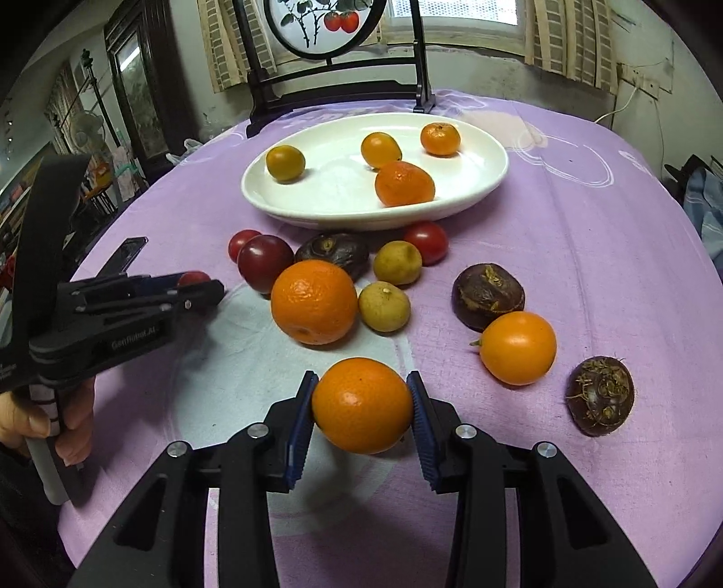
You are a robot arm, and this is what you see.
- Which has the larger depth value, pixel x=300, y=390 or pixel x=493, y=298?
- pixel x=493, y=298
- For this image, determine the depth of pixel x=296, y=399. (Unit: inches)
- 3.7 inches
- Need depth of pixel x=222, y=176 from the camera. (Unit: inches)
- 12.9 inches
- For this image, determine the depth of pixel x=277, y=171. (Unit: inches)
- 9.7 inches
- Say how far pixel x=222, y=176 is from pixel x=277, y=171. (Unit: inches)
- 5.9 inches
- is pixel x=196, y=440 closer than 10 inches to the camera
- yes
